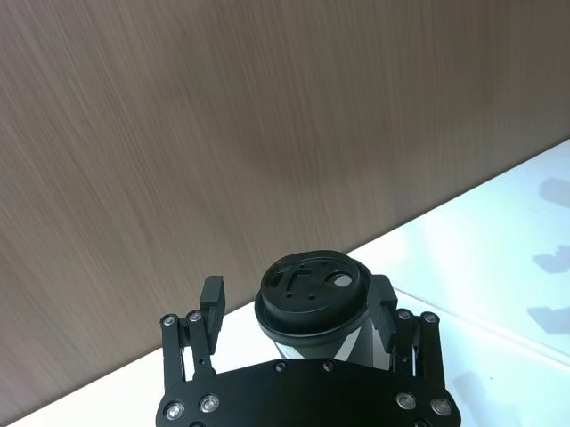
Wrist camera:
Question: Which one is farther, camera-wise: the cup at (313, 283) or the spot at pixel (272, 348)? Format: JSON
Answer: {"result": "spot at pixel (272, 348)"}

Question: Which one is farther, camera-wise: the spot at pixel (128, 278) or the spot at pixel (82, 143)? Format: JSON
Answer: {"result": "spot at pixel (128, 278)"}

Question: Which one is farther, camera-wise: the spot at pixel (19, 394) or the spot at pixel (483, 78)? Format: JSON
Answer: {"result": "spot at pixel (483, 78)"}

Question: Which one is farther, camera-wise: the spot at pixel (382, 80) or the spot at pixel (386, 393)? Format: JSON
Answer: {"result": "spot at pixel (382, 80)"}

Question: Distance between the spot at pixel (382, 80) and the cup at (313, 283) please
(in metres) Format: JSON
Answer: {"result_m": 0.284}

